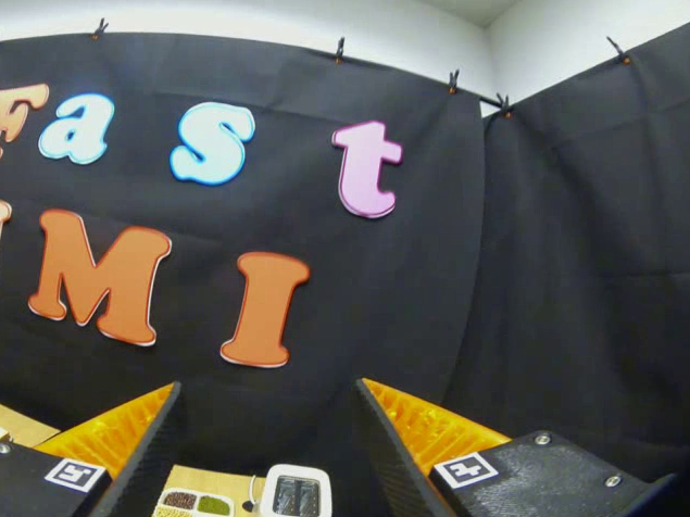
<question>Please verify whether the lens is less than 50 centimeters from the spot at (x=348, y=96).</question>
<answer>no</answer>
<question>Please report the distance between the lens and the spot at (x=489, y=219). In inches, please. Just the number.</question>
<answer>36.6</answer>
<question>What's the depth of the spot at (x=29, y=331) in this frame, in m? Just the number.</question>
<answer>0.589</answer>
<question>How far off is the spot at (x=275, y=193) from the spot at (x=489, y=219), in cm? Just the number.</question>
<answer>60.2</answer>
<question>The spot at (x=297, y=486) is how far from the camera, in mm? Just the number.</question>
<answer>512</answer>
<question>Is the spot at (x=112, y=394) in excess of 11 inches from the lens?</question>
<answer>yes</answer>
